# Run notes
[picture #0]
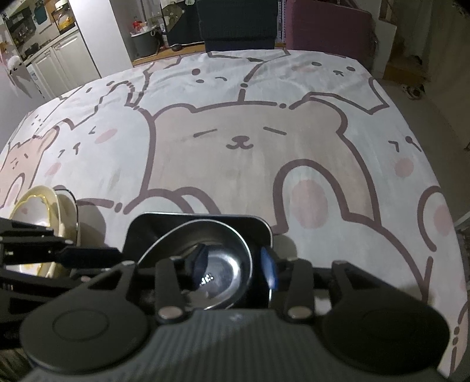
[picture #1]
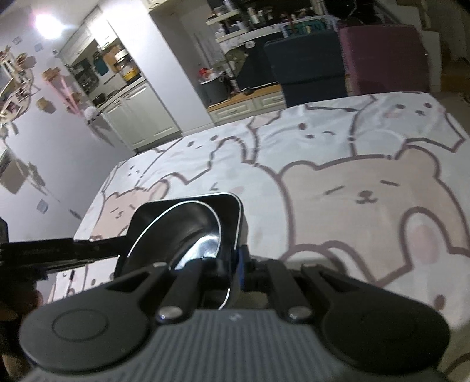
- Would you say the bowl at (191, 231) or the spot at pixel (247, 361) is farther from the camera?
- the bowl at (191, 231)
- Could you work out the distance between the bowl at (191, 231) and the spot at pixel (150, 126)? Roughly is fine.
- 279 cm
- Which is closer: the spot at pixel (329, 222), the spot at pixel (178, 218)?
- the spot at pixel (178, 218)
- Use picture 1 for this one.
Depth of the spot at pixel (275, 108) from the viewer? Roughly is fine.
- 208 cm
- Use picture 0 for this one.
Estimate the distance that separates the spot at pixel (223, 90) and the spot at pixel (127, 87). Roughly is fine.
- 26 cm
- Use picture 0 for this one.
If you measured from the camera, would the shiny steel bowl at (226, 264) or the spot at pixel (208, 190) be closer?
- the shiny steel bowl at (226, 264)
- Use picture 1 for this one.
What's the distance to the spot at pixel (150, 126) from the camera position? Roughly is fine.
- 259 cm
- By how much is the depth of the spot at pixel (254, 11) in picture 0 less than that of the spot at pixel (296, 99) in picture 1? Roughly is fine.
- 38 cm
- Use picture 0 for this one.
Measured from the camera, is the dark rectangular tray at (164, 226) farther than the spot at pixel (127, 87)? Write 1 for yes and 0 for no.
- 0
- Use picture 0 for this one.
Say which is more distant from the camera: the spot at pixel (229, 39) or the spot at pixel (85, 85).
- the spot at pixel (229, 39)
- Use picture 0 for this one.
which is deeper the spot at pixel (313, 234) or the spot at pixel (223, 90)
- the spot at pixel (223, 90)
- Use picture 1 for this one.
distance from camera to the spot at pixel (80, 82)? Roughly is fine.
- 244 cm
